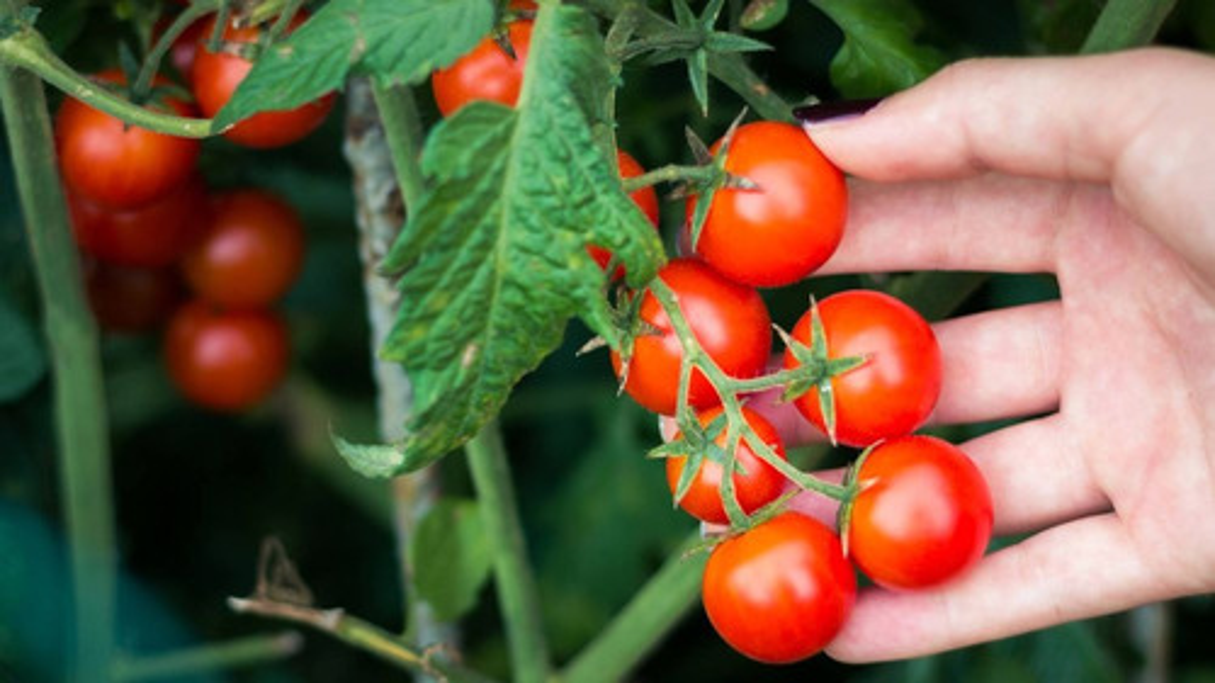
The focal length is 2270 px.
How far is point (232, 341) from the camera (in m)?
0.517
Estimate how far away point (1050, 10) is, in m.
0.448
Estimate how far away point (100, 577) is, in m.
0.463
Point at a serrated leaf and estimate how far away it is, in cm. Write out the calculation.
Position in the image: (450, 557)
Edge pixels: (448, 621), (453, 499)
Apparent size = sqrt((453 - 448)**2 + (621 - 499)**2) = 122 px
True size ~ 2.5 cm
Depth = focal length * true size / apparent size = 2270 * 2.5 / 122 = 46.5 cm
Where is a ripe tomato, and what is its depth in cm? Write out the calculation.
Position in the image: (773, 210)
Edge pixels: (752, 285), (798, 127)
Apparent size = sqrt((798 - 752)**2 + (285 - 127)**2) = 165 px
True size ~ 2.8 cm
Depth = focal length * true size / apparent size = 2270 * 2.8 / 165 = 38.5 cm
